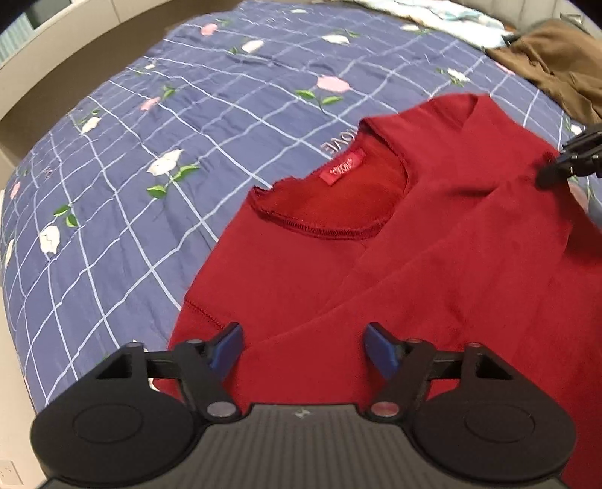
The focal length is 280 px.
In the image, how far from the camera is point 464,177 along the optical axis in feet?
0.745

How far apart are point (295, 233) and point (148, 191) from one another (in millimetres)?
179

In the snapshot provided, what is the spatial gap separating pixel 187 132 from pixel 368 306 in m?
0.309

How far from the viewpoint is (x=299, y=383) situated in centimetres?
15.1

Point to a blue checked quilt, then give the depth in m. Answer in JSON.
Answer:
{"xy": [187, 112], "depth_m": 0.340}

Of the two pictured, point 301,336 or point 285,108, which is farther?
point 285,108

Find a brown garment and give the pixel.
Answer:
(556, 63)

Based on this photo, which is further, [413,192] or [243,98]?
[243,98]

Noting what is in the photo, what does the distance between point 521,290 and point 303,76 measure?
0.398 m

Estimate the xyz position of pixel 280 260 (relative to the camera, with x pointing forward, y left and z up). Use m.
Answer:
(0.210, 0.018, 0.001)

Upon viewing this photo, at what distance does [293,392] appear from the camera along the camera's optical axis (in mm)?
149

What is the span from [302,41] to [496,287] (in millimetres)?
526

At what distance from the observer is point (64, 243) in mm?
248

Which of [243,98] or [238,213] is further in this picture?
[243,98]

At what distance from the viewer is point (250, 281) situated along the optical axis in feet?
0.671

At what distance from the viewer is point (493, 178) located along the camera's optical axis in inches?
8.69

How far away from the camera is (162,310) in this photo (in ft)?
0.676

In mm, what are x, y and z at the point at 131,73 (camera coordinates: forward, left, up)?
(476, 431, 470)

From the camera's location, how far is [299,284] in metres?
0.199
